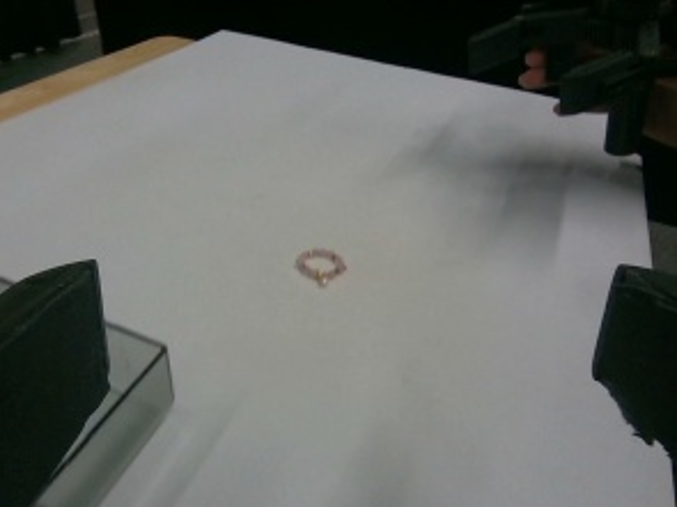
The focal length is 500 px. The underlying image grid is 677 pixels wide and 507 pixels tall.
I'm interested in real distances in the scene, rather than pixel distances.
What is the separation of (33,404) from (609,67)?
31.6 centimetres

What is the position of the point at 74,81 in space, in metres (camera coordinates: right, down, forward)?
(-0.288, -0.188, 0.525)

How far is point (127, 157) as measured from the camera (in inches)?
15.04

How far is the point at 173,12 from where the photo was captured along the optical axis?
1.05 m

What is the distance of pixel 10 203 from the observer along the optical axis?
1.052 ft

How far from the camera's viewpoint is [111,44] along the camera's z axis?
1.20 meters

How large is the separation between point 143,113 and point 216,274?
0.24m

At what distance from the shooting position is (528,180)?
0.41 metres

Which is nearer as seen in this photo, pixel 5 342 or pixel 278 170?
pixel 5 342

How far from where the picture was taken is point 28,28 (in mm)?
2032

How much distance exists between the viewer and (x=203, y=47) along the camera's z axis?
60.0 centimetres

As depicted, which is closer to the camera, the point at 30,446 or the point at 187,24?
the point at 30,446

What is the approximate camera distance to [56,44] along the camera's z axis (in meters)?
2.17

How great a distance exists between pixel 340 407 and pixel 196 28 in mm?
1027

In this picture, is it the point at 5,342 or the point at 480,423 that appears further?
the point at 480,423

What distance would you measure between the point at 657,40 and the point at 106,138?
38.8 cm

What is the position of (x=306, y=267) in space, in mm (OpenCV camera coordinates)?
(-20, 8, 299)

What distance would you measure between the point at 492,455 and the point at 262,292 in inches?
5.53

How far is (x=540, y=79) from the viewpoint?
1.245 ft

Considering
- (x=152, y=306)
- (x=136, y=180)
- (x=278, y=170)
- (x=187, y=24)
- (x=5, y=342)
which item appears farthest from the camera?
(x=187, y=24)

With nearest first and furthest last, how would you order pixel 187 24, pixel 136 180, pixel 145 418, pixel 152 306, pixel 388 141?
pixel 145 418 < pixel 152 306 < pixel 136 180 < pixel 388 141 < pixel 187 24

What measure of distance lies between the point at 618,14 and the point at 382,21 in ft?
1.92

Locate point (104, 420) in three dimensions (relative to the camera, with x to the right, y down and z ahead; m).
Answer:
(-0.077, 0.055, 0.157)
